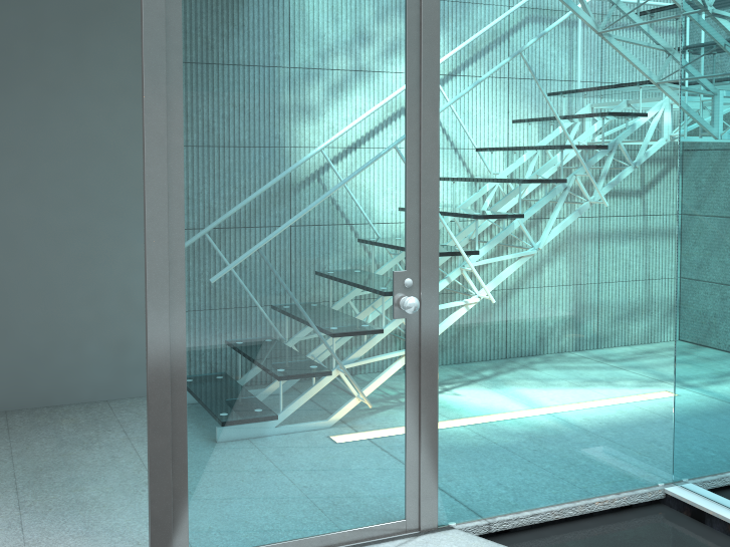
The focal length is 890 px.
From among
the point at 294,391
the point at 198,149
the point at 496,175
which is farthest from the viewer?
the point at 496,175

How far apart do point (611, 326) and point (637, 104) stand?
29.4 inches

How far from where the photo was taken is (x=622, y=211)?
2955 mm

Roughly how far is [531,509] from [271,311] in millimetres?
1121

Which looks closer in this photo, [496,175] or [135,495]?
[496,175]

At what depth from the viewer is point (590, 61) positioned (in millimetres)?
2841

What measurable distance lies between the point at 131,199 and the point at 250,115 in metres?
2.00

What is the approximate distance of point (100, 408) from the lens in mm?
4161

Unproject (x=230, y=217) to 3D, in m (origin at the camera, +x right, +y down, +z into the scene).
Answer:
(-0.37, -0.15, 2.42)

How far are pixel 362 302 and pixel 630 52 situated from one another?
4.06 feet

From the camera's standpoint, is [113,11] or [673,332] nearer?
[673,332]

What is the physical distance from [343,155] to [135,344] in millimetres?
2187

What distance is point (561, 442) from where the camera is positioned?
2.95 m

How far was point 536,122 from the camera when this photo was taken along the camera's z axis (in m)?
2.78

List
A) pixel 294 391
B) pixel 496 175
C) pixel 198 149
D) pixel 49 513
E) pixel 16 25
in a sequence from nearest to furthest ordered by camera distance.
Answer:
pixel 198 149, pixel 294 391, pixel 496 175, pixel 49 513, pixel 16 25

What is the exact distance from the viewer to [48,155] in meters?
4.07

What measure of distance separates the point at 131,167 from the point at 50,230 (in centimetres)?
47

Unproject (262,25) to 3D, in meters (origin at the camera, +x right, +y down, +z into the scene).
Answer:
(-0.28, -0.68, 2.40)

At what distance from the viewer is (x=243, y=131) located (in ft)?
7.91

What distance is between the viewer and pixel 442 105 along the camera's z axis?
2642 millimetres

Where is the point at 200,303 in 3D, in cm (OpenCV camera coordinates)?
(-44, 8, 242)

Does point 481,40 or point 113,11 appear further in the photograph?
point 113,11

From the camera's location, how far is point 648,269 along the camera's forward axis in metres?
3.03
